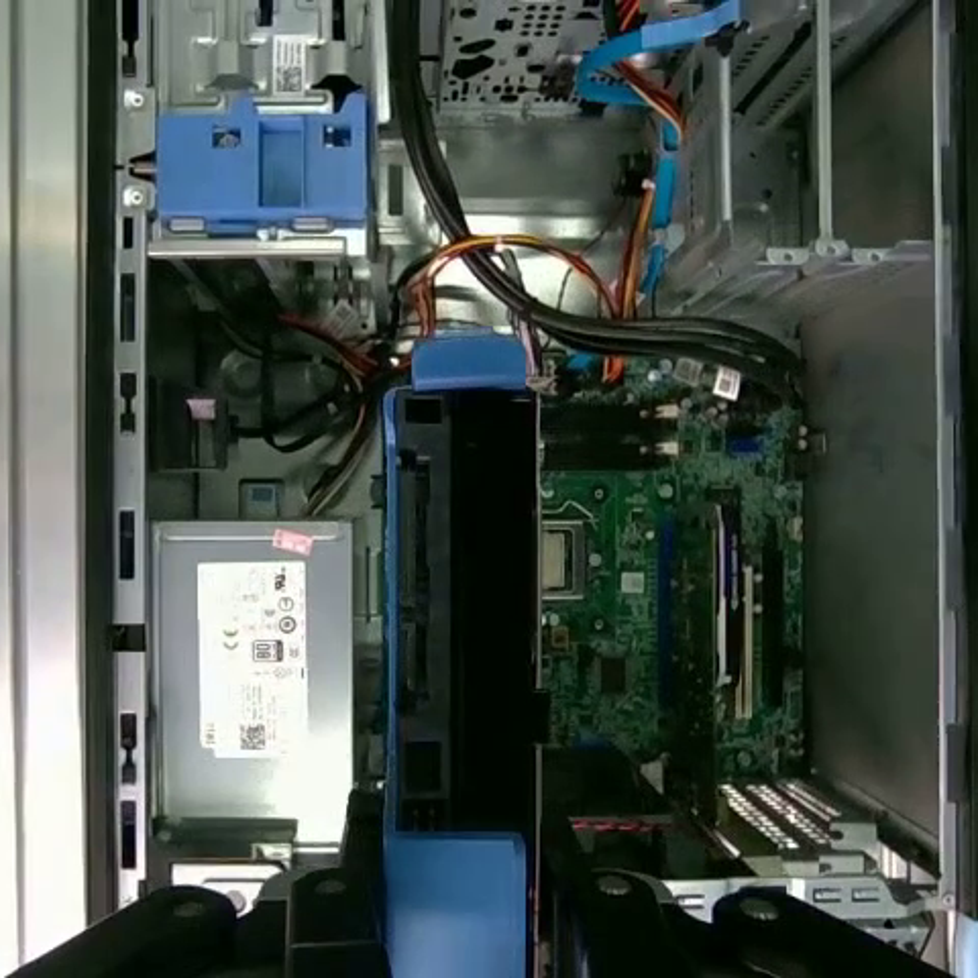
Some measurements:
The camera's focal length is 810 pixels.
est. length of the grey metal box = 12cm.
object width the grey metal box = 8cm.
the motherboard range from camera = 46cm.
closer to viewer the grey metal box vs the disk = The disk.
